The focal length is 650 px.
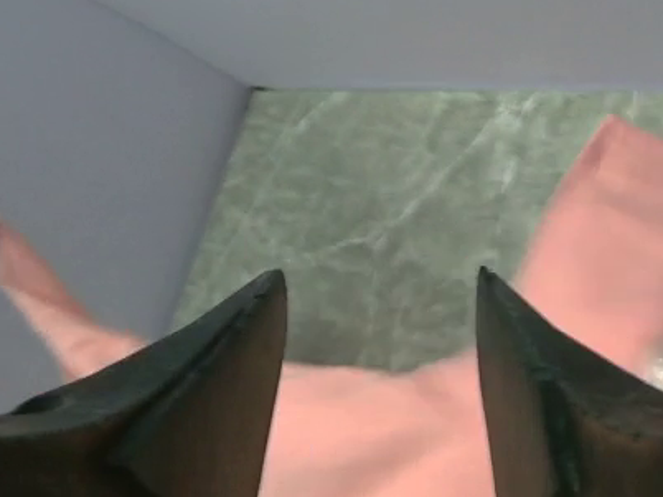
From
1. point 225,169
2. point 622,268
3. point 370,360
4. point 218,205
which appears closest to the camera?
point 622,268

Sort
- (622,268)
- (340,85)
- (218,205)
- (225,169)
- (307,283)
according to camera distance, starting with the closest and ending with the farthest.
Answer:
(622,268)
(307,283)
(340,85)
(218,205)
(225,169)

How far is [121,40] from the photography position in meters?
0.806

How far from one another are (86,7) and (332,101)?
0.317 meters

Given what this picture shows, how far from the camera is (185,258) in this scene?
90.5 centimetres

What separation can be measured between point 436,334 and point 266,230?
0.949 ft

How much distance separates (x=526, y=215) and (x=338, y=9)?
0.225 m

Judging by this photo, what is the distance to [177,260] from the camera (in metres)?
0.899

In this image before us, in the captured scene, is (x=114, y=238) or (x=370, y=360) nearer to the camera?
(x=370, y=360)

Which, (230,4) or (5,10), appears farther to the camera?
(5,10)

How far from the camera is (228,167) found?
3.010ft

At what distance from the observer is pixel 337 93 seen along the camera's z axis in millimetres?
720

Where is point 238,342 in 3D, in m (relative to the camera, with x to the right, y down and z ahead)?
(-0.015, 0.015, 0.110)

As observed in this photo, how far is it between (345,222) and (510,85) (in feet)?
0.693

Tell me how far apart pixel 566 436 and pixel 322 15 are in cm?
53.1

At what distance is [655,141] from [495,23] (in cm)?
13.8

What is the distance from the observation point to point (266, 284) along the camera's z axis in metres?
0.137

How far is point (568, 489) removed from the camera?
2.56 inches

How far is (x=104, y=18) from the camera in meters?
0.789

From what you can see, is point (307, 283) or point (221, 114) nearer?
point (307, 283)

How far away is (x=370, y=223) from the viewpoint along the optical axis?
62.0cm

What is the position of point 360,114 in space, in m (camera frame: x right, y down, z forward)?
(0.031, -0.141, 0.678)

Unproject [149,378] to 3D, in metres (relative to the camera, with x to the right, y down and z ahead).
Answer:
(-0.024, 0.017, 0.089)
